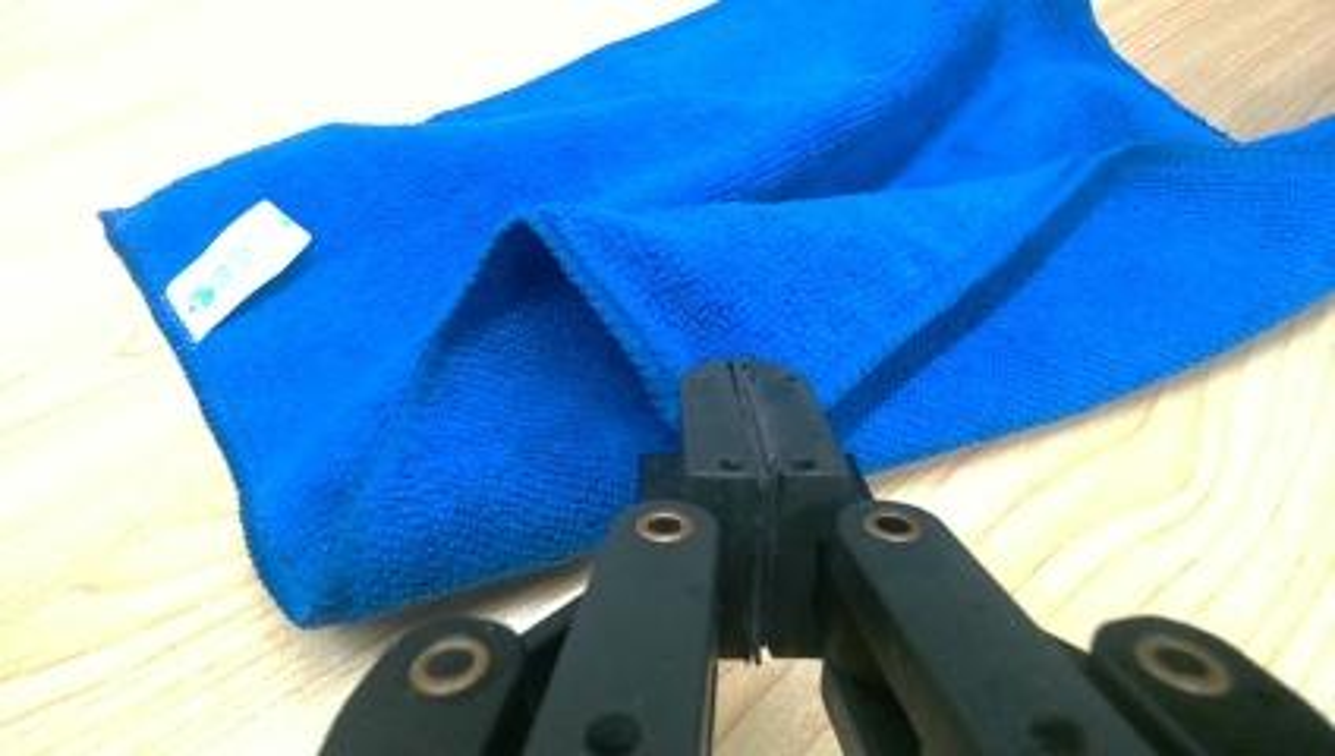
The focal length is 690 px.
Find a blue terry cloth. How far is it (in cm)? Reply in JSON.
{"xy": [974, 263], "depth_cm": 16.1}
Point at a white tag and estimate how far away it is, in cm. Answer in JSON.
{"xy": [262, 244], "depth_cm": 16.9}
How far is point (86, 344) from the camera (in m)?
0.16
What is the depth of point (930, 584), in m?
0.06
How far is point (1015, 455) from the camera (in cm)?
15.3
